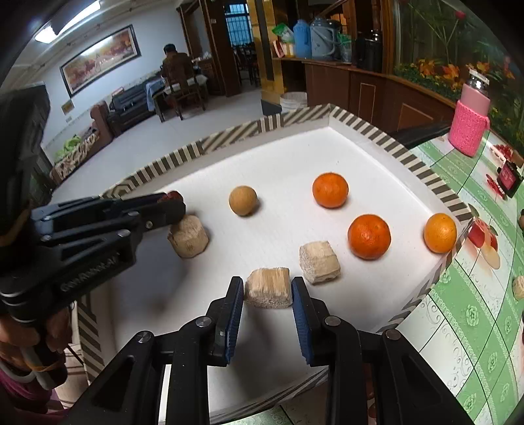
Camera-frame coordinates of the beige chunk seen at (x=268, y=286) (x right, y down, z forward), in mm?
(3, 30, 109)
